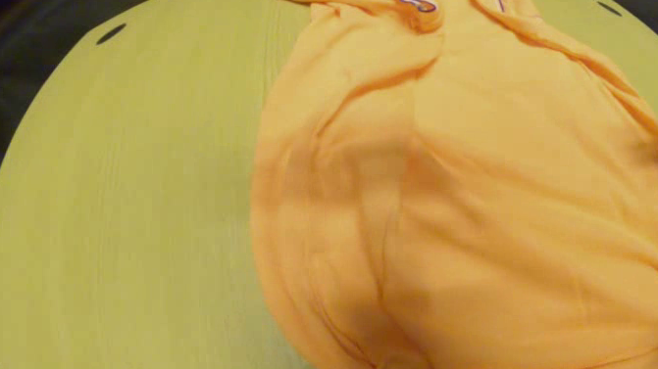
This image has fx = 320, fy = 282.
Q: Which would the camera see as farther away: the spot at (x=598, y=111) or the spot at (x=364, y=243)?
A: the spot at (x=598, y=111)
Q: is the spot at (x=585, y=69) nearer to camera compared to the orange shirt located at (x=470, y=206)
A: no
Q: Is the spot at (x=591, y=252) less than 9.3 cm from the camera?
A: no
Q: Say which is nearer to the lens: the spot at (x=427, y=180) or the spot at (x=348, y=321).
A: the spot at (x=348, y=321)
Q: What's the z-distance of the spot at (x=423, y=161) from the camera?
A: ~16 cm
Q: I'm wondering how far the orange shirt located at (x=470, y=206) is from the spot at (x=423, y=161).
A: ~4 cm
